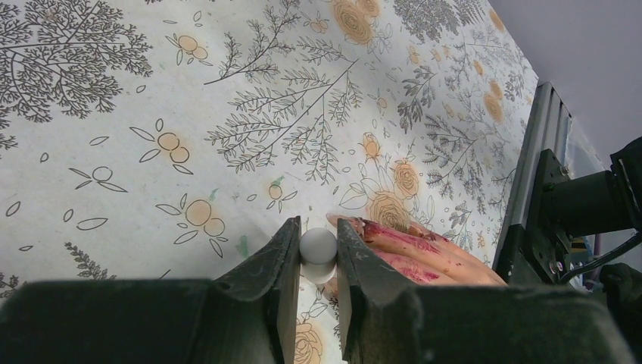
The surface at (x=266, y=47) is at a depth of 8.2 inches.
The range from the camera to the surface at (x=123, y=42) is 6.1 inches.
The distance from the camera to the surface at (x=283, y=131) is 7.7 inches.
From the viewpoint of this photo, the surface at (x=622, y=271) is 15.5 inches away.
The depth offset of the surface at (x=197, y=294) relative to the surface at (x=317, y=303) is -5.4 inches.
